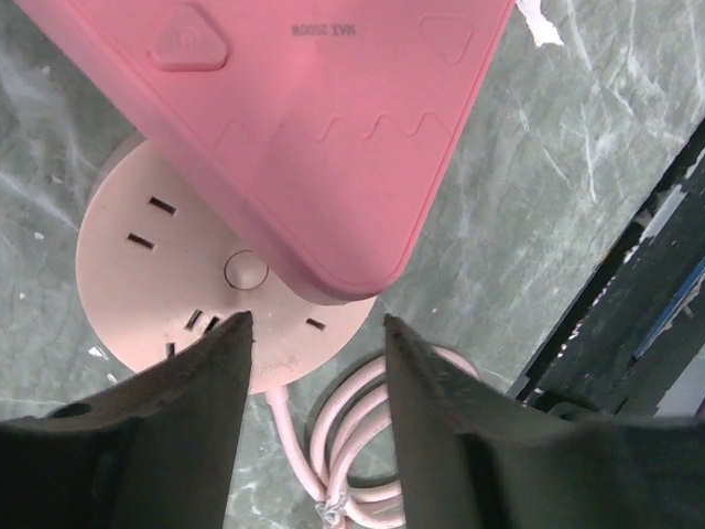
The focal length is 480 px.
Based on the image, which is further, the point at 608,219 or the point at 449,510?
the point at 608,219

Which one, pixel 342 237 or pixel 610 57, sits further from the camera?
pixel 610 57

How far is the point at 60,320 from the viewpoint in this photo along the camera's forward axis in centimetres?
16.6

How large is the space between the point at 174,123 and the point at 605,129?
20.3cm

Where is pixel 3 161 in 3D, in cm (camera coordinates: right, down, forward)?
(-10.7, -3.2, 14.1)

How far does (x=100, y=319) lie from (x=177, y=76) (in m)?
0.08

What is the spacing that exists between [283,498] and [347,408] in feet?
0.20

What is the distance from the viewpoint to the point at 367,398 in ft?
0.76

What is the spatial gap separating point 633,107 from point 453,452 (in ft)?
0.71

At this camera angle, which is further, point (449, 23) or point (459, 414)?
point (449, 23)

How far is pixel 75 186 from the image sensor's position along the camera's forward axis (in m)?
0.15

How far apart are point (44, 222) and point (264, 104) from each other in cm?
9.7

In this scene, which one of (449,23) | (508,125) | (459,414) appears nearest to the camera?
(459,414)

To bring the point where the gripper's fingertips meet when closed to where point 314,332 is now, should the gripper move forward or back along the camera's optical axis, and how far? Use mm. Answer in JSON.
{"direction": "forward", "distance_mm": 25}

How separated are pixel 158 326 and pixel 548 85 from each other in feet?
0.59

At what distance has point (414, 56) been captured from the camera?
4.66 inches

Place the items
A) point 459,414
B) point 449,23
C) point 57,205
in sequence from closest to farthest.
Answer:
point 459,414
point 449,23
point 57,205

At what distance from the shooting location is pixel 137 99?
0.10 meters

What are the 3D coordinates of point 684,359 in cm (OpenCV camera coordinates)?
(22.4, 6.4, 32.4)

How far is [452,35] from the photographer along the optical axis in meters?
0.12

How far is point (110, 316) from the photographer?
0.14m

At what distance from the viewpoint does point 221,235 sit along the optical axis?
0.478 ft

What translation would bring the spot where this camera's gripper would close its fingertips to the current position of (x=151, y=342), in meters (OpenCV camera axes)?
(-0.054, 0.007, 0.002)

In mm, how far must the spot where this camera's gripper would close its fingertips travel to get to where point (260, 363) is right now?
35

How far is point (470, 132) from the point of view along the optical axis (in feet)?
0.65

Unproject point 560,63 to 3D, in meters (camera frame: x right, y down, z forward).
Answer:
(0.087, -0.084, 0.201)

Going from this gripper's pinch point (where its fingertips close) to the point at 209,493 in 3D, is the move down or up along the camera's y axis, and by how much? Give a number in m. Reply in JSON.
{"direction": "down", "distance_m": 0.036}
